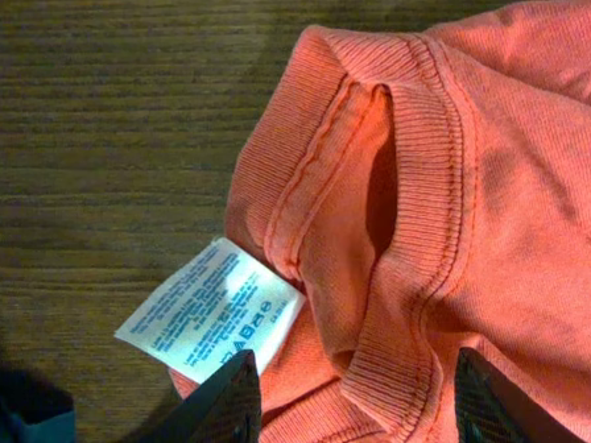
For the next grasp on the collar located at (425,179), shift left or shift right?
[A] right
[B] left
A

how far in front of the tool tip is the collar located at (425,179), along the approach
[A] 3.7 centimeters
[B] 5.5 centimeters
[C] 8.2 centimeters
A

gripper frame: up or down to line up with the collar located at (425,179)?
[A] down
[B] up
B

